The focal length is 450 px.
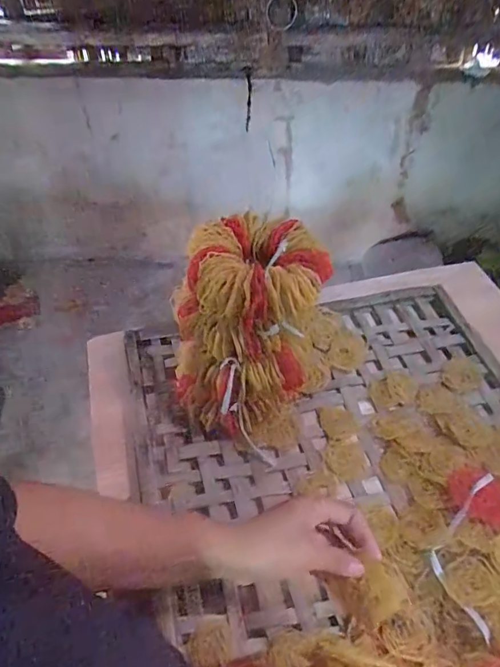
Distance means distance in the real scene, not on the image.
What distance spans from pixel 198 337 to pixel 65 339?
1.278 m

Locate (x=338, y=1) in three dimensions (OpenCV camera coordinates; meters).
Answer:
(0.224, -0.841, 1.153)

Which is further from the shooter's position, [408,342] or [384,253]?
[384,253]

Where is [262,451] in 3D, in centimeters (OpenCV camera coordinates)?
(1.8, 17.0, 65.4)

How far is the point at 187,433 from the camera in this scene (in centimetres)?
67.0

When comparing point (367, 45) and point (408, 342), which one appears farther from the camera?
point (367, 45)

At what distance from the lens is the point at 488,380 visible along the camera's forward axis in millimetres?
719

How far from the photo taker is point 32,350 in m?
1.676

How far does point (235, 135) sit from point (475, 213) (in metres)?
0.885

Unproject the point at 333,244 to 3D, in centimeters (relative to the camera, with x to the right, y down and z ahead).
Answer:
(30.9, -32.8, 167.9)

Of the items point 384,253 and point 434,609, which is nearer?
point 434,609

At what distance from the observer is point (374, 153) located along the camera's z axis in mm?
1432

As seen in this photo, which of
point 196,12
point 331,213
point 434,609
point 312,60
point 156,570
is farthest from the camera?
point 331,213

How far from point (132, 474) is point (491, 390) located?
1.833 ft

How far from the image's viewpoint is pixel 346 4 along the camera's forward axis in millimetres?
1167

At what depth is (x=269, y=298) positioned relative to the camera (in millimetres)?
529

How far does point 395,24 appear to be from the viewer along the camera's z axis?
3.922ft

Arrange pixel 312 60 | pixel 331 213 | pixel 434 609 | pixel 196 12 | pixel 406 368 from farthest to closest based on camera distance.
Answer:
pixel 331 213
pixel 312 60
pixel 196 12
pixel 406 368
pixel 434 609

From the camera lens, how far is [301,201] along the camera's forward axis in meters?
1.597

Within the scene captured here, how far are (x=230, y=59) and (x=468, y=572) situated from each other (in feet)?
4.766

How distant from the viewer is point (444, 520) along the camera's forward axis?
576mm

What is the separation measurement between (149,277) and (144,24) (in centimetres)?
90.5

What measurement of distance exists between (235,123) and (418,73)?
52.6cm
